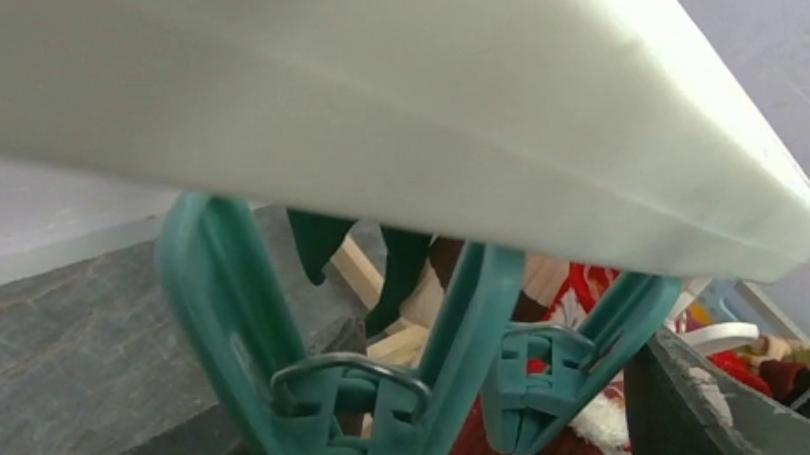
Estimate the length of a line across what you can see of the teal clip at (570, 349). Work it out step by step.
Real span ≈ 1.4 cm
Edges: (544, 322), (605, 384)
Span in the image = √((605 - 544)² + (384 - 322)²) = 87 px
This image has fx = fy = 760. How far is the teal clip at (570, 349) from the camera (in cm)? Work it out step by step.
Depth = focal length × real span / span in the image = 760 × 1.4 / 87 = 12.2 cm
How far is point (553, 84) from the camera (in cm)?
6.1
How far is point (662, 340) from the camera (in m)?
0.12
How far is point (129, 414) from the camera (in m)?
0.46
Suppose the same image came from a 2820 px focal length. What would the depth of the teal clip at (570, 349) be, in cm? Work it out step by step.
Depth = focal length × real span / span in the image = 2820 × 1.4 / 87 = 45.4 cm
